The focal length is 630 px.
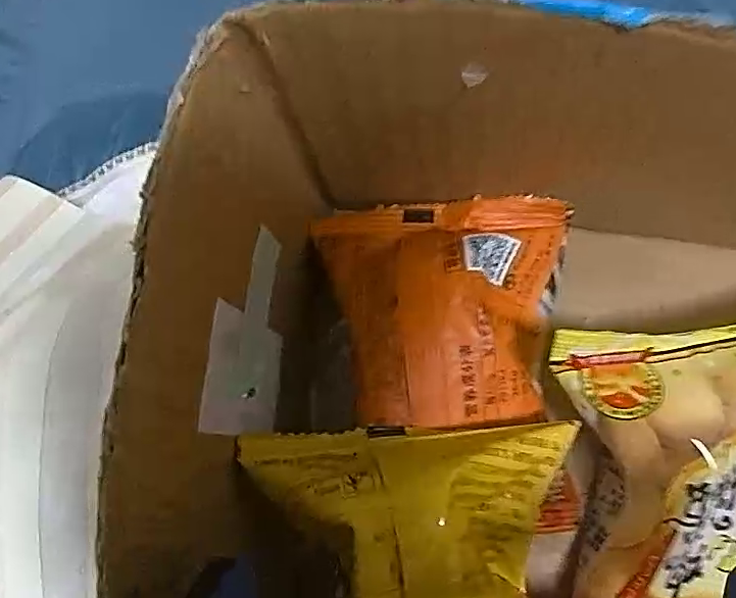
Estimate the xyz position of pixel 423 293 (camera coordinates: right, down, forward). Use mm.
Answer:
(14, -1, 161)

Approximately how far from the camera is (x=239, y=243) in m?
0.140

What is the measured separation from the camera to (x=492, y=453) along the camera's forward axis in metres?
0.141

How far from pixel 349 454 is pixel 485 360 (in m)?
0.041

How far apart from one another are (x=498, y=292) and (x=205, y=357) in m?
0.075

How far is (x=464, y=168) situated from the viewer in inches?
6.41

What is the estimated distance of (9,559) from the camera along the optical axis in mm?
184

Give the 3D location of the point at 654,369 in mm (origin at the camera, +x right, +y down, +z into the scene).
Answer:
(74, 17, 153)

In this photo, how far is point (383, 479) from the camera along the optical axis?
0.143 meters

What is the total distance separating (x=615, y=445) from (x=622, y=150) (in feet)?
0.249

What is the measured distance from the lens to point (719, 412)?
0.146m

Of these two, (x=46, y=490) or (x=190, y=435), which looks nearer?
(x=190, y=435)

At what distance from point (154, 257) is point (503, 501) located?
0.316 ft

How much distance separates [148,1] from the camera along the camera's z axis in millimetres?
724

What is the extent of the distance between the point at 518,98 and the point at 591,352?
2.71 inches

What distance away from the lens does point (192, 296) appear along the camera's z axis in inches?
4.84

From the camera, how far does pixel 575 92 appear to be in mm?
124

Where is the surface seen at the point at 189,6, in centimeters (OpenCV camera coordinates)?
(-23.2, -36.4, 71.3)

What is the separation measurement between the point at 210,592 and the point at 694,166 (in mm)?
143
